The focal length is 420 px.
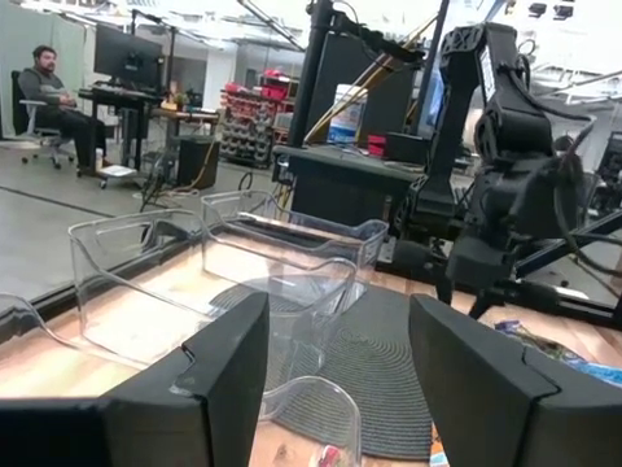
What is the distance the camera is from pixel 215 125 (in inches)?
147.47

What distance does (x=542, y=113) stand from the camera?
384 millimetres

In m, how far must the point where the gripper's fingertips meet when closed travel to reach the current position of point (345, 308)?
0.338

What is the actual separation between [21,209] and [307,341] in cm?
292.0

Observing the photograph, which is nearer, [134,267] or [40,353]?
[40,353]

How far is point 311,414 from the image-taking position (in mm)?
298

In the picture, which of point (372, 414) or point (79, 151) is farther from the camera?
point (79, 151)

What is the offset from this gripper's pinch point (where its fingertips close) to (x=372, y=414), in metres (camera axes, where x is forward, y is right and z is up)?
(0.201, 0.038, -0.114)

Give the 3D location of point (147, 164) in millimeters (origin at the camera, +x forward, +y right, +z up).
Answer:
(3731, -1472, 623)

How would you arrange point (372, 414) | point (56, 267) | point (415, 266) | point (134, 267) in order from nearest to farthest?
point (372, 414) → point (134, 267) → point (415, 266) → point (56, 267)

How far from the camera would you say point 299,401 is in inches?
12.08

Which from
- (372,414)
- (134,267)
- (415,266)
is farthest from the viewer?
(415,266)

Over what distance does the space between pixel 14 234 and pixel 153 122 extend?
177.1cm

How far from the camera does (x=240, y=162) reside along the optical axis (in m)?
3.876

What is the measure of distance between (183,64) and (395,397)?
4.246 meters

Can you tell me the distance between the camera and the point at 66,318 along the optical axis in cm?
35.4

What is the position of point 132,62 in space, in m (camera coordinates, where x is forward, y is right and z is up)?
(3.284, -1.412, 1.350)

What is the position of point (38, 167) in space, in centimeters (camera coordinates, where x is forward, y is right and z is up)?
(342.4, -227.3, 54.6)

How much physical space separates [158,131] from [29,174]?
1.100 m

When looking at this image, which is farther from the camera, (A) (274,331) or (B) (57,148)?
(B) (57,148)

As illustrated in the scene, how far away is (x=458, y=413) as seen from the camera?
80 mm

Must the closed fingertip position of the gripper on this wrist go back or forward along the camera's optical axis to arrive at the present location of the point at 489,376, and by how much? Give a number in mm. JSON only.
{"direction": "back", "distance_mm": 40}

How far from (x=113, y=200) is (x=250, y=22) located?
78.39 inches

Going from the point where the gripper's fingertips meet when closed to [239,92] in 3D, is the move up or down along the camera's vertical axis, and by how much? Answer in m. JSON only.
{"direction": "up", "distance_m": 1.253}

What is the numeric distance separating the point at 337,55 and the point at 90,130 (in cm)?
317.8

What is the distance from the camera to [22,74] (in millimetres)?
3383

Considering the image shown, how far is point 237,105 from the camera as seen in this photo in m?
3.714
